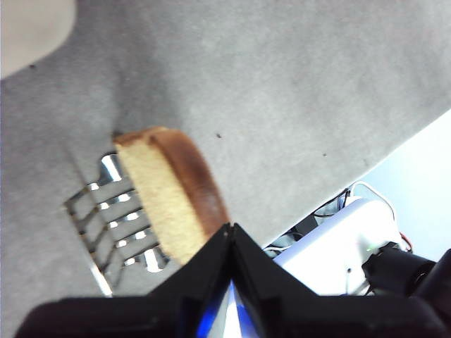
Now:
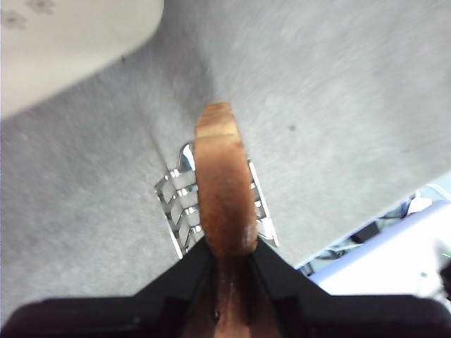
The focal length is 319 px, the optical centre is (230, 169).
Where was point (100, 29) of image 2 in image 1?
out of view
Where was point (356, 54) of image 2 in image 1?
[274, 65]
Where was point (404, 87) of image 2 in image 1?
[319, 96]
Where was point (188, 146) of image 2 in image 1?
[109, 157]
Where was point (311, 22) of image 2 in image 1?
[229, 34]
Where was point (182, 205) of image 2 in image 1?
[105, 219]
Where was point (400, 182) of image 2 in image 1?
[322, 184]
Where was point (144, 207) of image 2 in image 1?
[62, 223]
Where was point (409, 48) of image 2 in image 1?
[321, 60]
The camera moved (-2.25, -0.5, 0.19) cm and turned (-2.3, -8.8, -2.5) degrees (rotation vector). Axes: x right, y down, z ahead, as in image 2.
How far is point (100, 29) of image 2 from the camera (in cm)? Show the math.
Match in image 1: out of view, so can't triangulate
Depth by eye ≈ 18.7 cm
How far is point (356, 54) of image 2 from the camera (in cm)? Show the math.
Match in image 1: (274, 65)
Lens distortion: small
Without the rotation = (274, 65) rotated by (2.3, 8.8, 2.5) degrees = (332, 50)
Shift in x = 332 - 356 = -24 px
Pixels from centre = 332 - 230 = 102 px
Depth = (focal length * move right - pixels from centre * move ahead) / shift = (319 * (-2.25) - 102 * 0.19) / (-24) = (-717.75 - 19.38) / (-24) = -737.13 / (-24) = 30.7 cm
